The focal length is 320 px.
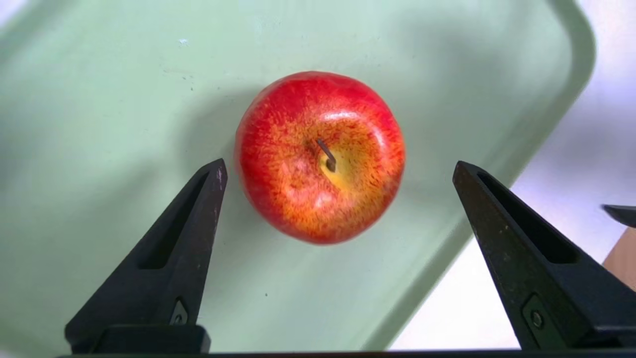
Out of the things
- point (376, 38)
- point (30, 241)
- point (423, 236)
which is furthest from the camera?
point (423, 236)

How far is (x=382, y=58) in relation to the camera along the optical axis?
0.203m

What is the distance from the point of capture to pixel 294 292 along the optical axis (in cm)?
20.2

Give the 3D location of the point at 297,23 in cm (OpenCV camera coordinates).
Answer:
(-1.2, -9.2, 18.7)

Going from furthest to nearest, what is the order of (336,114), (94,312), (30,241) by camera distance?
(30,241) → (336,114) → (94,312)

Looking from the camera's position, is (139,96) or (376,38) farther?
(376,38)

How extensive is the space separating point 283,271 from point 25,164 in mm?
146

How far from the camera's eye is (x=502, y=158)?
235mm

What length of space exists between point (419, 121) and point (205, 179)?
154 mm

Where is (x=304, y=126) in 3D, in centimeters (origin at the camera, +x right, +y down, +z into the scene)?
(-0.5, -2.0, 11.9)

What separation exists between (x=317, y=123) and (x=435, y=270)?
156 millimetres

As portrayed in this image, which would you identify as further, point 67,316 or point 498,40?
point 498,40

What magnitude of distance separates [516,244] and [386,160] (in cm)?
5.9

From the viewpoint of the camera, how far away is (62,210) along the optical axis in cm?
16.5

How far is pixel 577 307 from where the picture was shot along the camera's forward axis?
6.6 centimetres

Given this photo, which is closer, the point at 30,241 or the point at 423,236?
the point at 30,241

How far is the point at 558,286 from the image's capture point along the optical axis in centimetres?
7.1

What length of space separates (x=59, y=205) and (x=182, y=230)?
124 mm

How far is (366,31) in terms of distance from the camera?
199mm

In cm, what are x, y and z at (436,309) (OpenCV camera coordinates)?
(8.7, 9.4, 23.4)

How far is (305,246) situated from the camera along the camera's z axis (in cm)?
20.1

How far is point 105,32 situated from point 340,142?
137 millimetres

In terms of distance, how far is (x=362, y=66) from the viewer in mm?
200
